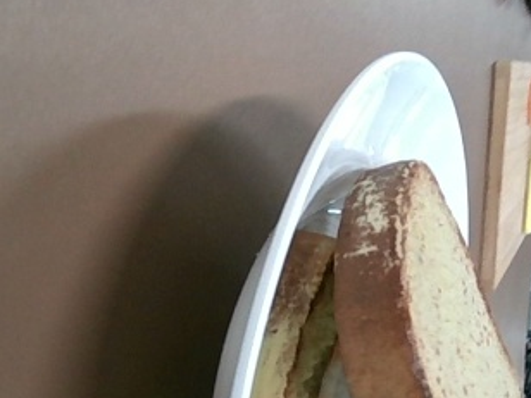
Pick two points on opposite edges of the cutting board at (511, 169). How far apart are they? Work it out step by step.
Physical size ≈ 23.3 cm
Opposite edges: (503, 276), (519, 63)
Size in the image = sqrt((519 - 503)^2 + (276 - 63)^2) = 214 px
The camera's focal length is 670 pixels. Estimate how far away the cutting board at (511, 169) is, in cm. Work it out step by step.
Depth = focal length * physical size / size in the image = 670 * 23.3 / 214 = 72.9 cm
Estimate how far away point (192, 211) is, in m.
0.192
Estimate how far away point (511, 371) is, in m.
0.251
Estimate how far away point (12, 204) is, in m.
0.133
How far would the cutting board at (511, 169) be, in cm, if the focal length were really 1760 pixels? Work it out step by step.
Depth = focal length * physical size / size in the image = 1760 * 23.3 / 214 = 191.6 cm
